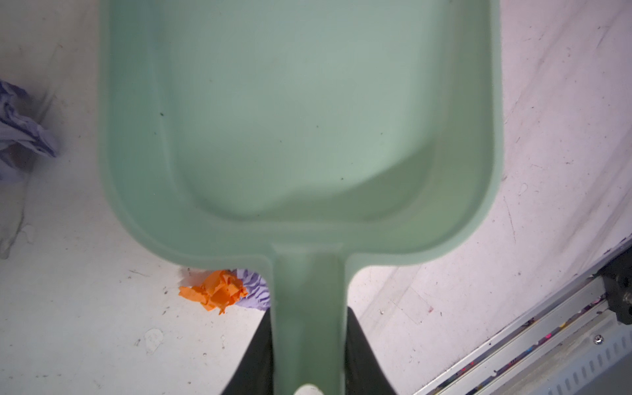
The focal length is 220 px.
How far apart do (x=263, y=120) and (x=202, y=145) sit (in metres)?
0.03

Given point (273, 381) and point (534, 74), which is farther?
point (534, 74)

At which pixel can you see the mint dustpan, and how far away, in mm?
[300, 119], 100 mm

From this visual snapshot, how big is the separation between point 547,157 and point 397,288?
6.27 inches

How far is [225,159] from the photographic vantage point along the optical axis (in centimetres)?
9.9

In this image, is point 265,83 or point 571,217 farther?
point 571,217

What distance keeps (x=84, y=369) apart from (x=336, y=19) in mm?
247

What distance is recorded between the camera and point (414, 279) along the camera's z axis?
18.0 centimetres

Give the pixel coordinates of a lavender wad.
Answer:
[20, 130]

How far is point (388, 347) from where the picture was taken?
188 millimetres

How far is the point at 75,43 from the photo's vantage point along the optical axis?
11.7 centimetres

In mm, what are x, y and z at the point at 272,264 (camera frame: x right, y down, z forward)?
(-12, 21, 73)

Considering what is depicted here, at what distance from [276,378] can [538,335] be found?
292 millimetres

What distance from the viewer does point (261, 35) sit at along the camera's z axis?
95 millimetres

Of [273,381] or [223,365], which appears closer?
[273,381]

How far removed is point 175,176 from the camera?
0.10 m

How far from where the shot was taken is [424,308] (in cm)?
18.7

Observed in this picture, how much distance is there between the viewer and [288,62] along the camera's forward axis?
0.317ft

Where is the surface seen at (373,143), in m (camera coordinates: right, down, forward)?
(0.029, -0.022, 0.102)
